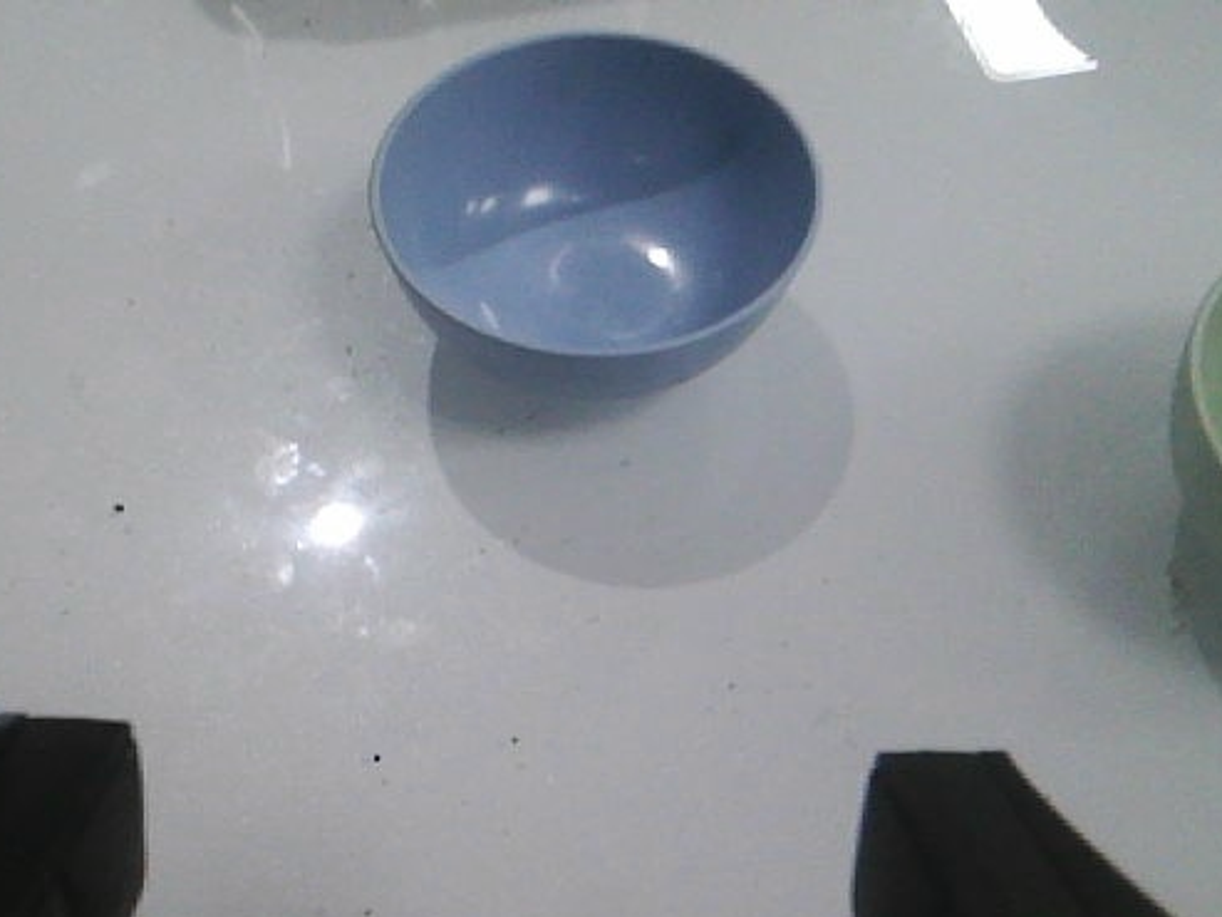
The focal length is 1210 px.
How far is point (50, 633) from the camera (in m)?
0.355
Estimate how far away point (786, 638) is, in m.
0.349
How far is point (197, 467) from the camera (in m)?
0.383
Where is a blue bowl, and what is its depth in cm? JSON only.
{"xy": [596, 199], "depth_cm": 42.4}
